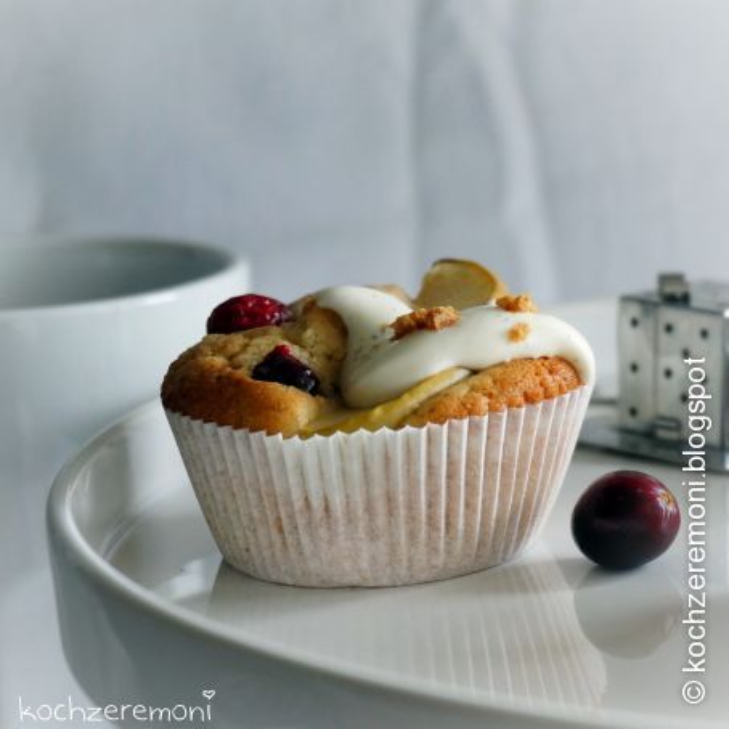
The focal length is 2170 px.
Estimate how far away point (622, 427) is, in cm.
44.7
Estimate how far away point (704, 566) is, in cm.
36.9
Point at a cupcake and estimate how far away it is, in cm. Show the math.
Location: (378, 427)
Endpoints: (182, 453), (586, 399)
Size in the image = sqrt((586 - 182)^2 + (453 - 399)^2) = 408 px
True size: about 6.8 cm
Depth = focal length * true size / size in the image = 2170 * 6.8 / 408 = 36.2 cm
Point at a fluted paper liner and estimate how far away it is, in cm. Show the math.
Location: (382, 493)
Endpoints: (203, 509), (562, 477)
Size in the image = sqrt((562 - 203)^2 + (509 - 477)^2) = 360 px
True size: about 6.0 cm
Depth = focal length * true size / size in the image = 2170 * 6.0 / 360 = 36.2 cm
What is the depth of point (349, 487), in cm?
35.7
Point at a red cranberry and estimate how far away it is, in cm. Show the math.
Location: (625, 519)
Endpoints: (574, 537), (676, 503)
Size in the image = sqrt((676 - 574)^2 + (537 - 503)^2) = 108 px
True size: about 1.8 cm
Depth = focal length * true size / size in the image = 2170 * 1.8 / 108 = 36.2 cm
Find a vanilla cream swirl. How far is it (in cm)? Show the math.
Location: (435, 347)
Endpoints: (349, 344), (586, 344)
Size in the image = 586 - 349 = 237 px
True size: about 4.0 cm
Depth = focal length * true size / size in the image = 2170 * 4.0 / 237 = 36.6 cm
